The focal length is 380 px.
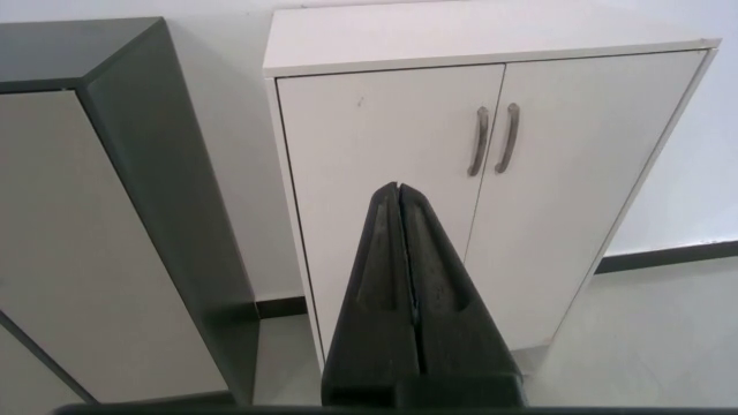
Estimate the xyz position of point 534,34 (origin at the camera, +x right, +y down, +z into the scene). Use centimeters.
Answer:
(19.5, -20.9, 44.7)

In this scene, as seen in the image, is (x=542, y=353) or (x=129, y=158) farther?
(x=542, y=353)

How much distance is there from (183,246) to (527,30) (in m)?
0.54

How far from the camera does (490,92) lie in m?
0.41

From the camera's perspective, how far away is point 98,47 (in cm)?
42.2

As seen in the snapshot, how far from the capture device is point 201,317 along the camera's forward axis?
1.938ft

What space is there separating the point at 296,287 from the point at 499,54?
75.0 centimetres

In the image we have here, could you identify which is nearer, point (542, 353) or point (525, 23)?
point (525, 23)

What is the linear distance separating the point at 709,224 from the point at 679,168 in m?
0.31

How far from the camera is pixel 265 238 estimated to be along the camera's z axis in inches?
33.31

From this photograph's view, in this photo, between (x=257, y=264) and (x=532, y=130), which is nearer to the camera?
(x=532, y=130)

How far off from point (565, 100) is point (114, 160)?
1.607 feet

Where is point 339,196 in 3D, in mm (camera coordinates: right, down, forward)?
(-35, -19, 464)

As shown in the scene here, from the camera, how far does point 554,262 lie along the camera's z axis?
24.47 inches

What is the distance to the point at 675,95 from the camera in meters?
0.45

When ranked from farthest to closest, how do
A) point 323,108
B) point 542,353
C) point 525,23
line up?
point 542,353
point 525,23
point 323,108

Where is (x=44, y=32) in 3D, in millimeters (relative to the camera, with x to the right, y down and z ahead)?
(-408, -226, 482)

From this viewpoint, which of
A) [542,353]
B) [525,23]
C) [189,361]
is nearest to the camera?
[525,23]

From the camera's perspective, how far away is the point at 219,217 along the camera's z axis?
2.407ft

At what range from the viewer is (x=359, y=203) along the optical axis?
477 millimetres

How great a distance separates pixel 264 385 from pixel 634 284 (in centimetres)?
101.6

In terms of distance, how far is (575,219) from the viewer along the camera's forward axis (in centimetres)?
56.2

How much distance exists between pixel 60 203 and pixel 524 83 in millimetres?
520
